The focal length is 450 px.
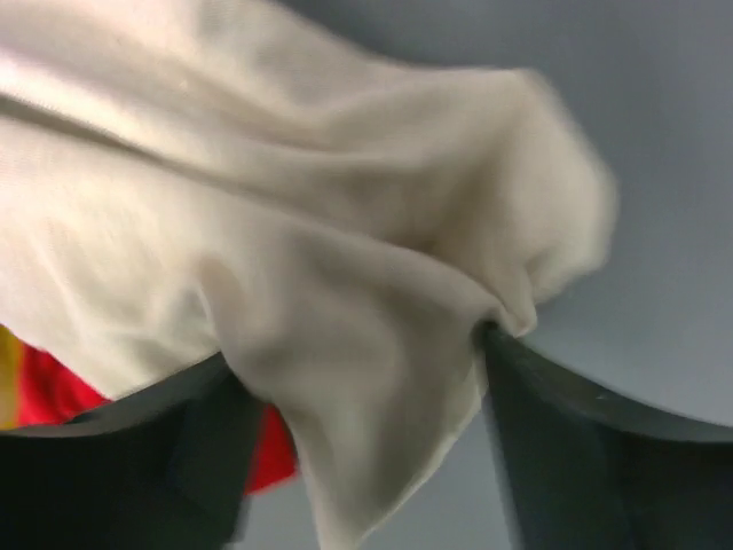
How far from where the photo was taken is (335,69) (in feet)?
0.422

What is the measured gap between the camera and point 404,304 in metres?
0.128

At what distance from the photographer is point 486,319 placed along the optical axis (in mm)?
134

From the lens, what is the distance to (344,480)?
13.6 cm

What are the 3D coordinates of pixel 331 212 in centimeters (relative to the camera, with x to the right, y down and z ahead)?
(-1.2, -1.8, 12.8)

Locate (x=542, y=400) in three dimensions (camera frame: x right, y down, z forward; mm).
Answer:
(36, 26, 93)

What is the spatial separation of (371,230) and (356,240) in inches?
0.42

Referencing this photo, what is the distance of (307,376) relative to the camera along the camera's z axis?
12.3cm

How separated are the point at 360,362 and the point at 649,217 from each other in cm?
9.5

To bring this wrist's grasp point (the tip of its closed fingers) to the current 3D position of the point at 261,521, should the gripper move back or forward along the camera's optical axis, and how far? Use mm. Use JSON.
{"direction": "forward", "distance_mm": 114}

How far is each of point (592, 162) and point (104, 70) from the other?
14.4 cm

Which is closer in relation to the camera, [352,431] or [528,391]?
[528,391]

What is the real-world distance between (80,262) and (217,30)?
0.077 meters

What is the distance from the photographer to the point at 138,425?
2.68 inches

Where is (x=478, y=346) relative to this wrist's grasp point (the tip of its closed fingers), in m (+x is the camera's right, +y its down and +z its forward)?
(0.032, 0.003, -0.011)

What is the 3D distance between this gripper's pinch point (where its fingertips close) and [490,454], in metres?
0.076

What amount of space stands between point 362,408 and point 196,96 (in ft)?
0.330

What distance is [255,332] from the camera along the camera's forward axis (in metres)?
0.118

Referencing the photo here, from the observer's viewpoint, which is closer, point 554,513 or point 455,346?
point 554,513

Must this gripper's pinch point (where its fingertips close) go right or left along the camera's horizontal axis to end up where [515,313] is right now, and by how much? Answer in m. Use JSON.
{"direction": "right", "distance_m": 0.043}

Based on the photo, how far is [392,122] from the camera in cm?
12.2

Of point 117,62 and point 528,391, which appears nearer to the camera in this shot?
point 528,391

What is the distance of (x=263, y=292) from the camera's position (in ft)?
0.388

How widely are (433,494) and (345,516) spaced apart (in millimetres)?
71

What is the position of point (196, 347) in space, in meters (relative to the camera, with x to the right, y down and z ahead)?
(-0.052, 0.021, 0.133)
